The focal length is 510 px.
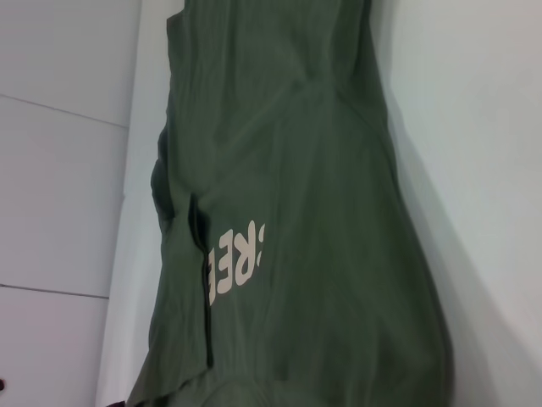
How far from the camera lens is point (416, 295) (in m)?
0.268

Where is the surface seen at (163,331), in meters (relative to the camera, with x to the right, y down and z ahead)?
(-0.126, 0.139, 0.575)

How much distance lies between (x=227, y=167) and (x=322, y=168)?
17.8cm

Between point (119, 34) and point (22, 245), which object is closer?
point (22, 245)

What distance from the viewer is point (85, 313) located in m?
1.011

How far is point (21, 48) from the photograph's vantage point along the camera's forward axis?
45.38 inches

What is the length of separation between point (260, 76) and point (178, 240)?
0.722 ft

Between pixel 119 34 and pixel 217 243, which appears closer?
pixel 217 243

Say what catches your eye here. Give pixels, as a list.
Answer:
- shirt (295, 212)

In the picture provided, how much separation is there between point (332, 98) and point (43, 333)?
0.835 metres

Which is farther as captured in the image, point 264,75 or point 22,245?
point 22,245

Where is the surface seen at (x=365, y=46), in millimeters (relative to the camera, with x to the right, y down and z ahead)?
(59, -106, 342)

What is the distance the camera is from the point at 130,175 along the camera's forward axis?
1046mm

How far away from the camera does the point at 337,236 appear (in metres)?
0.318

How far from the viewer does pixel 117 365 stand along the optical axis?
2.717 ft

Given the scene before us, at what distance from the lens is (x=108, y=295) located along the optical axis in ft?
3.417

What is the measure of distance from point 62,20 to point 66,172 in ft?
1.302

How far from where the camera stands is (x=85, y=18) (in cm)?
126.8
